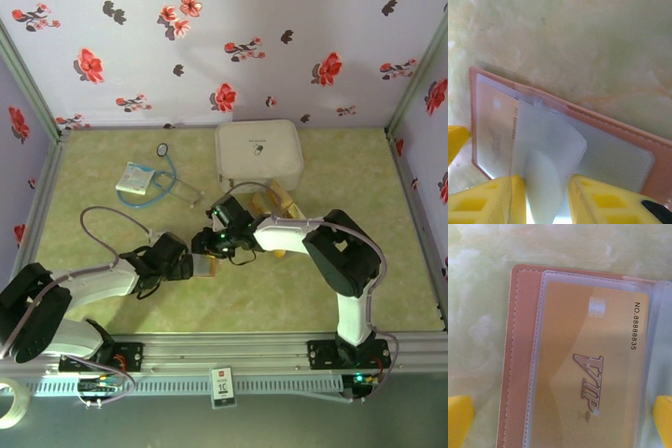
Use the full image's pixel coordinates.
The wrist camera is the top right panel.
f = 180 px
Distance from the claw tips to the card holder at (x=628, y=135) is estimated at 4.9 centimeters.
